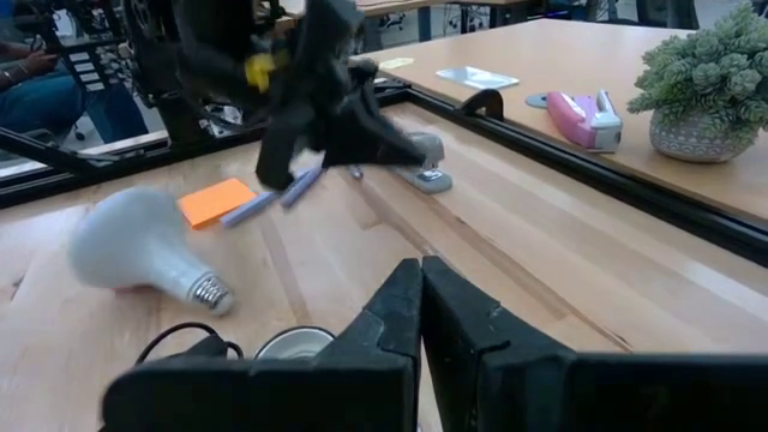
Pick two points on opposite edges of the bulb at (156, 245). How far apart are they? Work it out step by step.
True span ≈ 7.4 cm
Opposite edges: (148, 283), (169, 195)
Span in the image = √((169 - 148)² + (283 - 195)²) = 90 px
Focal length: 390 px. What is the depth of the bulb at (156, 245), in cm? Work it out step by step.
Depth = focal length × true span / span in the image = 390 × 7.4 / 90 = 32.1 cm
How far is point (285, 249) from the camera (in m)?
0.361
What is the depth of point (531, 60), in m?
0.849
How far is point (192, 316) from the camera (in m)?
0.300
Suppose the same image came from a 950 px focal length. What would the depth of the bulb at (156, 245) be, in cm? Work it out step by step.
Depth = focal length × true span / span in the image = 950 × 7.4 / 90 = 78.1 cm
